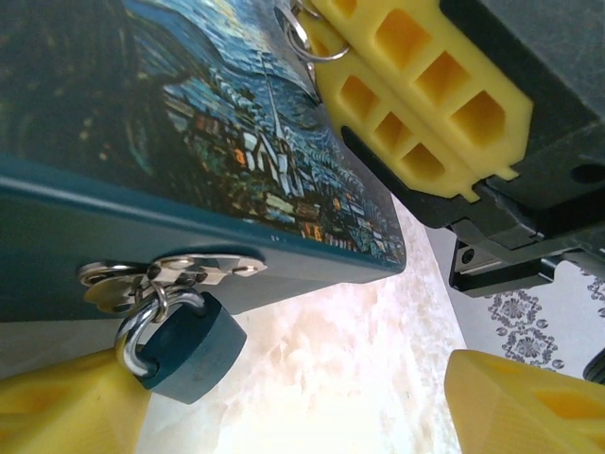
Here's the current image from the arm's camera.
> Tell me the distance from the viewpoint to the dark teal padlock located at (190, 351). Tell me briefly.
Its depth is about 78 millimetres.
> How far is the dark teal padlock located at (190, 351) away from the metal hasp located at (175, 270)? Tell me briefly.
About 27 millimetres apart.
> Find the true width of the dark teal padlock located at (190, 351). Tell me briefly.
About 23 millimetres across.
